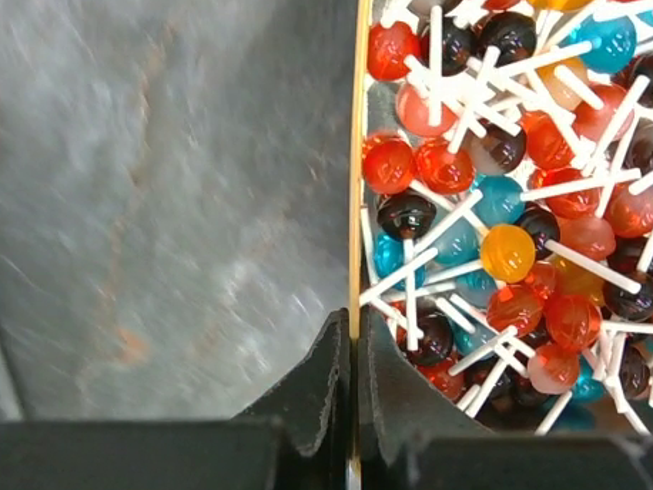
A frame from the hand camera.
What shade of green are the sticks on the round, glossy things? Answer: They're white, not green.
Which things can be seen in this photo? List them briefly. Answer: Lollipops, dark gripper fingers, a grey surface, a thin yellowish edge
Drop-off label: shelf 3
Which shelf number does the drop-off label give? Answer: Shelf 3
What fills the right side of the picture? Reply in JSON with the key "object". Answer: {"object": "lollipops"}
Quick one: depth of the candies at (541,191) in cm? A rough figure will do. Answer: about 15 centimetres
